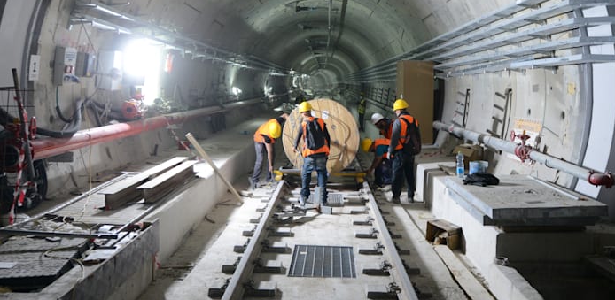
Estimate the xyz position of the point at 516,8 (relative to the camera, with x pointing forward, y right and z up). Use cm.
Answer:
(721, 279, 189)

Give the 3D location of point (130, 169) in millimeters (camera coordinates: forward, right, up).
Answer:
(10129, -3178, -353)

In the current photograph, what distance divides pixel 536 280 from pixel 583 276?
0.50m

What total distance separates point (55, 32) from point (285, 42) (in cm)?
2022

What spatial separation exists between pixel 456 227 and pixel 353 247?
1.44 meters

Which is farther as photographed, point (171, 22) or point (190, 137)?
point (171, 22)

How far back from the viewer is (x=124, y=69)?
10568 mm

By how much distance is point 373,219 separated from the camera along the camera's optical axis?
8654 millimetres

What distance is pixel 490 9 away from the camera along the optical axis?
29.4ft

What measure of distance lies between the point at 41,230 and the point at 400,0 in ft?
34.0

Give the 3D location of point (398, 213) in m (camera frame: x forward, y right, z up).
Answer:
(9.40, 1.57, -1.10)

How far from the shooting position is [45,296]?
3890 mm

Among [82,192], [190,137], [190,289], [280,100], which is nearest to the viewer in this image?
[190,289]

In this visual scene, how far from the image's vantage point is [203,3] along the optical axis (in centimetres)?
1304

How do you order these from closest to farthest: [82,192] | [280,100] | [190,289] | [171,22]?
[190,289]
[82,192]
[171,22]
[280,100]

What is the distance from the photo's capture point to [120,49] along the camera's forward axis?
33.1 feet

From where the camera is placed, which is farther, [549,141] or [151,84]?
[151,84]

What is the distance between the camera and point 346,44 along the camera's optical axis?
2928 cm

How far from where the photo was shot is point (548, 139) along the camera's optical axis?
751cm

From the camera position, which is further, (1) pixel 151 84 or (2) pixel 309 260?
(1) pixel 151 84

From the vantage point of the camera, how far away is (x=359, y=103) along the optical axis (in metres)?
25.9

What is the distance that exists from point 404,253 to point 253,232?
2.13m

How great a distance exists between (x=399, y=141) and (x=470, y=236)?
3357 millimetres
